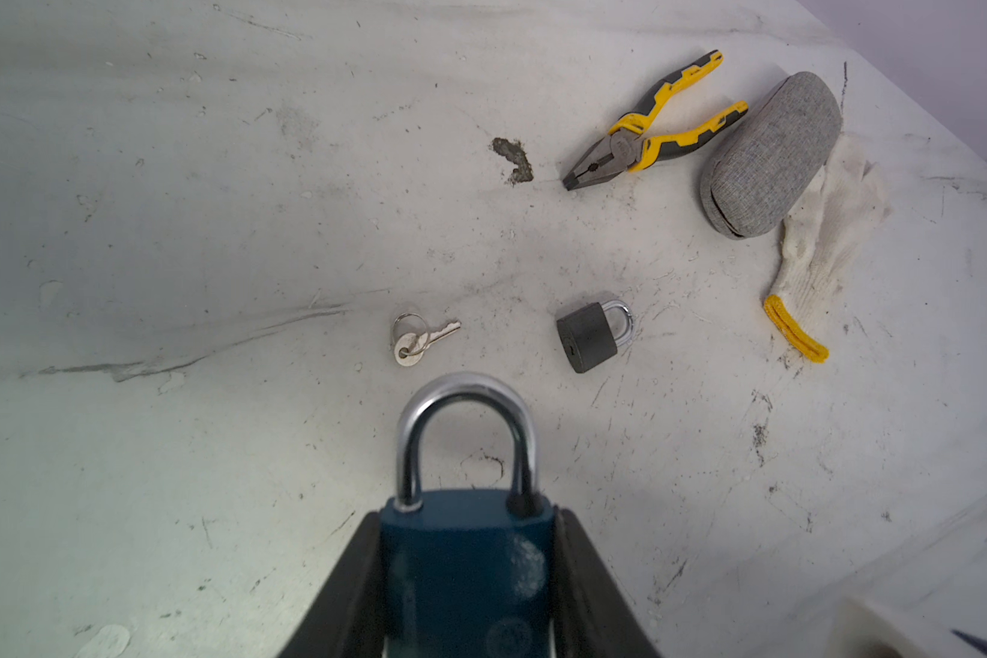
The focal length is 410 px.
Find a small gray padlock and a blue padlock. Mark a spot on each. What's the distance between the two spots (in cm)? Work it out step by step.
Small gray padlock: at (591, 343), depth ≈ 23.5 cm
Blue padlock: at (466, 543), depth ≈ 7.8 cm
Difference across the image ≈ 7.4 cm
Depth difference = 23.5 - 7.8 = 15.7 cm
Distance = √(difference across the image² + depth difference²) = √(7.4² + 15.7²) = 17.4 cm
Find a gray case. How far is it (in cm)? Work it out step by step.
Location: (763, 166)
Edges: (735, 129), (808, 183)
Span in the image = √((808 - 735)² + (183 - 129)²) = 91 px
Real span ≈ 6.3 cm
Depth = focal length × real span / span in the image = 410 × 6.3 / 91 = 28.4 cm
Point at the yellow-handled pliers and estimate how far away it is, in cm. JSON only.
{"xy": [619, 153], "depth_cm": 25.7}
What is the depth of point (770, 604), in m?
0.28
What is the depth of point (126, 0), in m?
0.18
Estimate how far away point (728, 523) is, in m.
0.27
